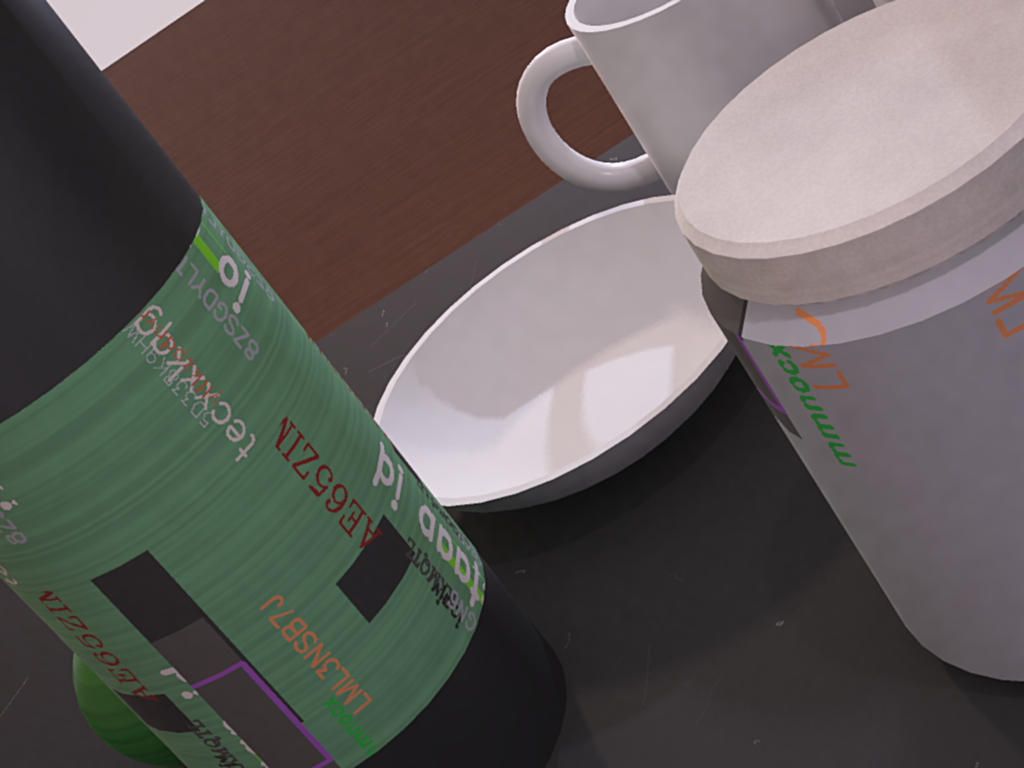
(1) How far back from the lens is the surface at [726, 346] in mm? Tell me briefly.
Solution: In this image, the depth of the surface at [726, 346] is roughly 460 millimetres.
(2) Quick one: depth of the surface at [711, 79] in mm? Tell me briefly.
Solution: Seen from the camera, the surface at [711, 79] lies at a depth of 518 millimetres.
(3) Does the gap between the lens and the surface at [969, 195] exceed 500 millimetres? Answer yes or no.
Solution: No.
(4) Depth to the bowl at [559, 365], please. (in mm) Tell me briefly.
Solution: The estimated depth of the bowl at [559, 365] from the camera is 550 millimetres.
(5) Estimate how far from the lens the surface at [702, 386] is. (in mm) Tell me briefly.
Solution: Along the camera's viewing axis, the surface at [702, 386] is 460 millimetres out.
